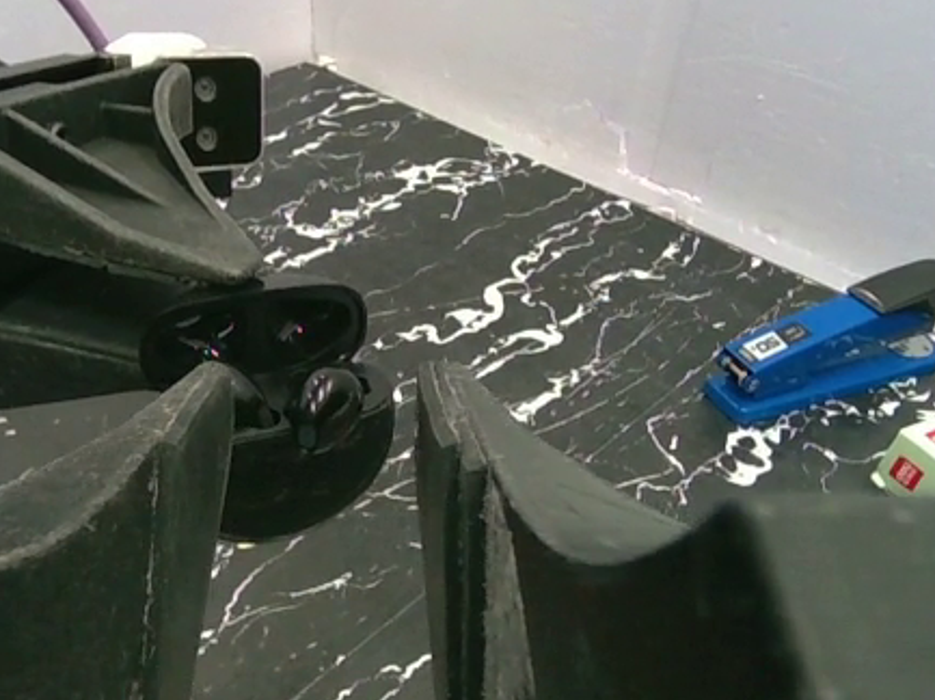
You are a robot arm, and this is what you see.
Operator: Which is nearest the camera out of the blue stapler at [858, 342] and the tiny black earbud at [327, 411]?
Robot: tiny black earbud
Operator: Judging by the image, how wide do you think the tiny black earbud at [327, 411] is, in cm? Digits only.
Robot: 1.2
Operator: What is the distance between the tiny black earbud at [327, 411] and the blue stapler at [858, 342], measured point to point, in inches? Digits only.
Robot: 15.6
